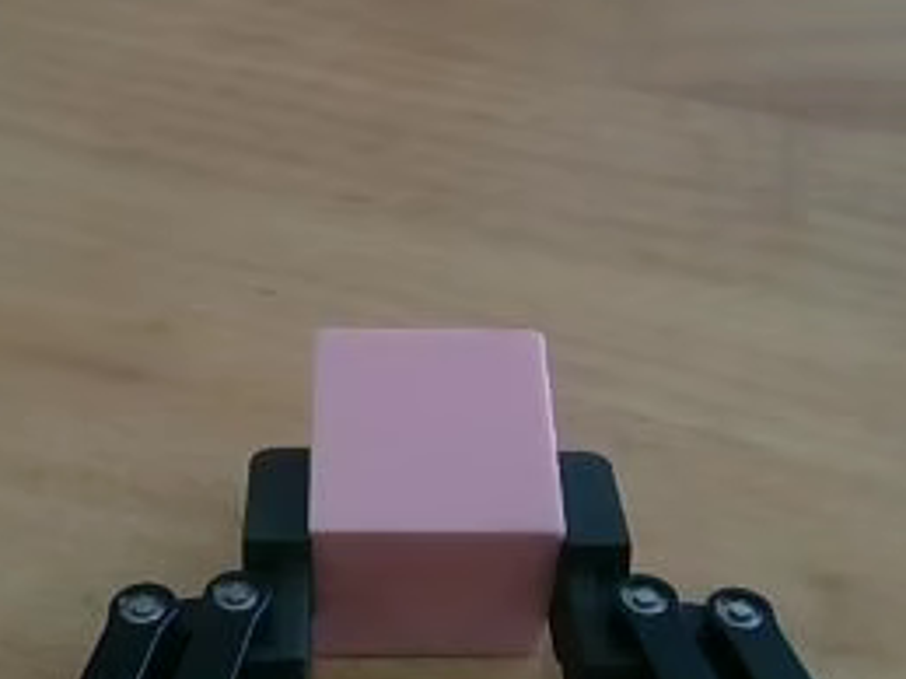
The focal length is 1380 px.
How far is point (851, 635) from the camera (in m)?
0.18
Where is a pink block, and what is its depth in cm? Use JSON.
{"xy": [435, 505], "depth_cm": 15.8}
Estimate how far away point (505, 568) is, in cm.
16.1
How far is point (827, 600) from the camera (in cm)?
18.3
